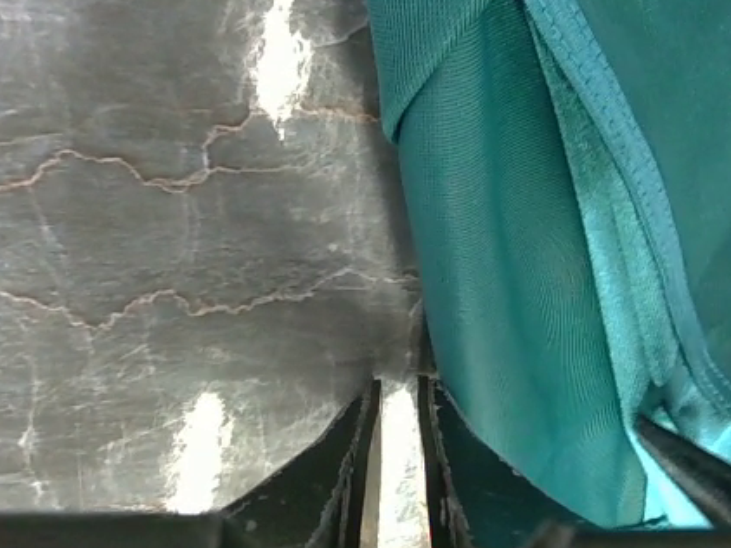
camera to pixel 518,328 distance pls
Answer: About 14.6 centimeters from the camera.
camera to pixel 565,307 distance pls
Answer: About 15.1 centimeters from the camera.
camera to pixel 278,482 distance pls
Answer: About 9.0 centimeters from the camera.
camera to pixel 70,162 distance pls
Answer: About 10.5 centimeters from the camera.
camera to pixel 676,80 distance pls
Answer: About 13.2 centimeters from the camera.
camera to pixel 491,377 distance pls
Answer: About 14.6 centimeters from the camera.
